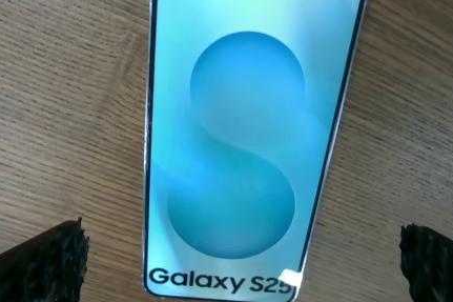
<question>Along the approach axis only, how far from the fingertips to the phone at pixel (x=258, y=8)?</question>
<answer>50 mm from the fingertips.</answer>
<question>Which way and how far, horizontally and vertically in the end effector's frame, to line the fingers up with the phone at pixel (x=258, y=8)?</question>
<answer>The gripper should go 3 mm right and 56 mm up.</answer>
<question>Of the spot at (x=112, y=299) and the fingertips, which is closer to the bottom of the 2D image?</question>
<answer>The spot at (x=112, y=299) is closer to the bottom edge than the fingertips.</answer>
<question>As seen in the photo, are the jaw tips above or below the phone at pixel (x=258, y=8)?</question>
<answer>The jaw tips appear below the phone at pixel (x=258, y=8) in the photo.</answer>
